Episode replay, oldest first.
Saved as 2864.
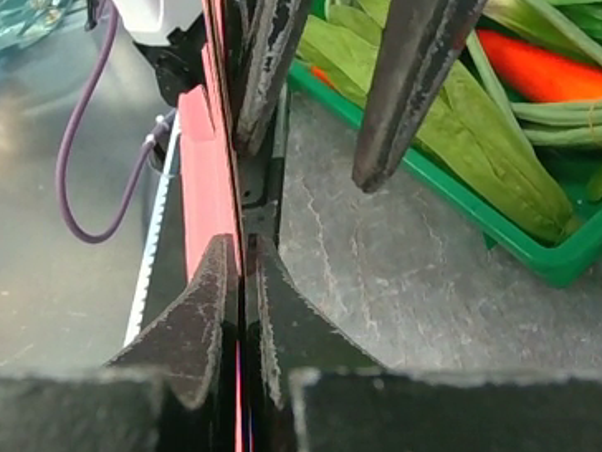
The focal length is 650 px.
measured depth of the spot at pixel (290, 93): 24.3 inches.
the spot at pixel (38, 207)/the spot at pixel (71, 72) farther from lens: The spot at pixel (71, 72).
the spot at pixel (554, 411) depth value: 1.4 inches.
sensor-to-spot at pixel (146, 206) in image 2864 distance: 24.0 inches.
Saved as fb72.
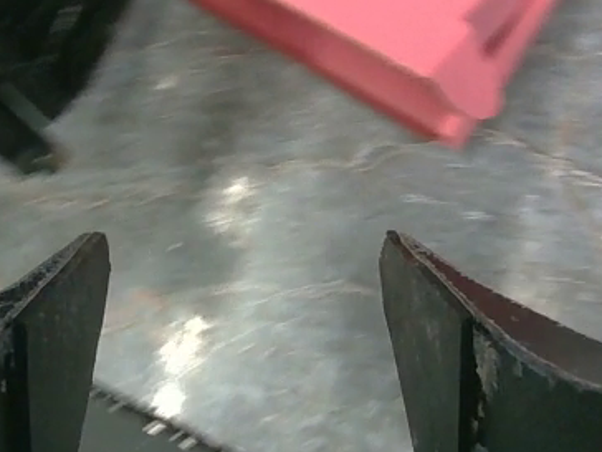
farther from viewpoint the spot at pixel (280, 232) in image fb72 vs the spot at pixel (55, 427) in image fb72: The spot at pixel (280, 232) in image fb72.
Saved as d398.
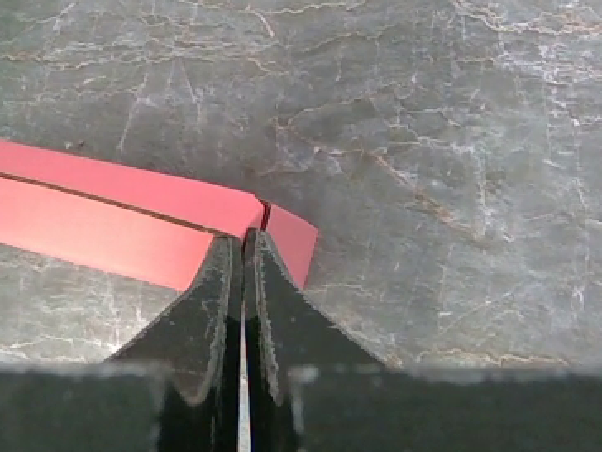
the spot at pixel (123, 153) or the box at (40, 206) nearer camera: The box at (40, 206).
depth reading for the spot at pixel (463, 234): 9.0 inches.
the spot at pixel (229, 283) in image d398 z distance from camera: 4.4 inches.
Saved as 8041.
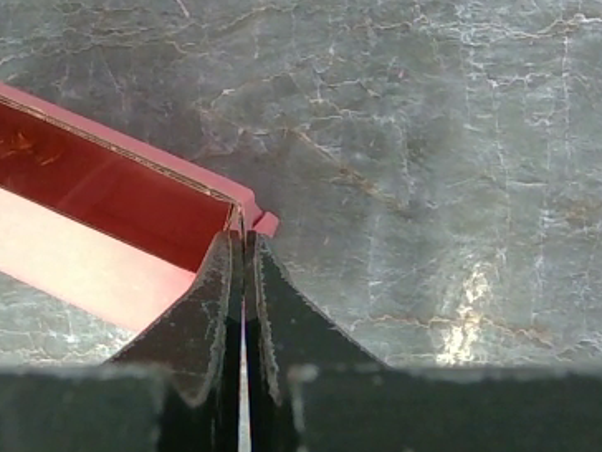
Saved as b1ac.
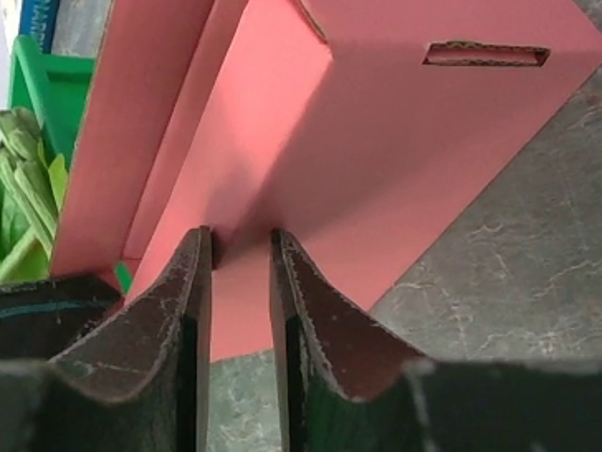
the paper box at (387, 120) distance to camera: 5.1 inches.
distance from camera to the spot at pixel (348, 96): 4.6 inches.
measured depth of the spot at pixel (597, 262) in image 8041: 8.7 inches.
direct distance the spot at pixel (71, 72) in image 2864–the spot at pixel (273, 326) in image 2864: 30.8 inches.
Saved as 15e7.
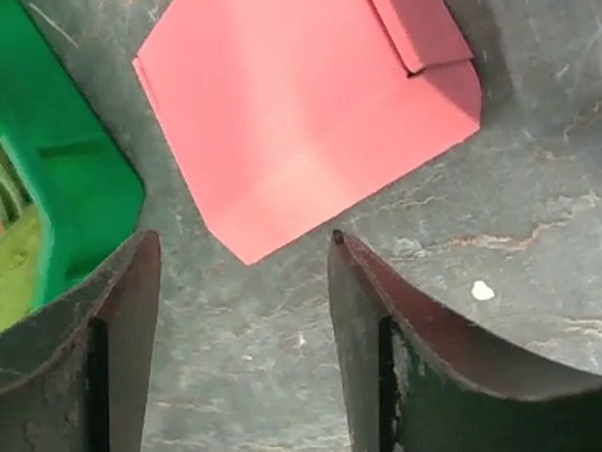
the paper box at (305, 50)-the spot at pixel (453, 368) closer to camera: The spot at pixel (453, 368).
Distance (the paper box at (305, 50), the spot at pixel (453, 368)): 5.3 inches.
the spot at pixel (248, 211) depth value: 9.3 inches.
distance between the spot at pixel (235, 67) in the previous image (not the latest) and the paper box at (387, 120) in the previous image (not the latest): 1.3 inches.
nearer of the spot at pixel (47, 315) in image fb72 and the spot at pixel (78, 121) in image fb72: The spot at pixel (47, 315) in image fb72.
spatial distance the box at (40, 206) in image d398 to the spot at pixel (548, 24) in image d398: 7.2 inches.
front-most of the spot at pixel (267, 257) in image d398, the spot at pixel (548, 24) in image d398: The spot at pixel (267, 257) in image d398.
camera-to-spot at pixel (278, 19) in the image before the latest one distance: 4.4 inches.
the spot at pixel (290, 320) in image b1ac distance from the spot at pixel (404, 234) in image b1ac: 3.6 inches.
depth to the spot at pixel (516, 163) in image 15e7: 7.2 inches.
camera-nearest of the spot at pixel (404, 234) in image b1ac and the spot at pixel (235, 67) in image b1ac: The spot at pixel (235, 67) in image b1ac.
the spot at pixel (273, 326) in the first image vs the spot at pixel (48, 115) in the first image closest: The spot at pixel (273, 326) in the first image.
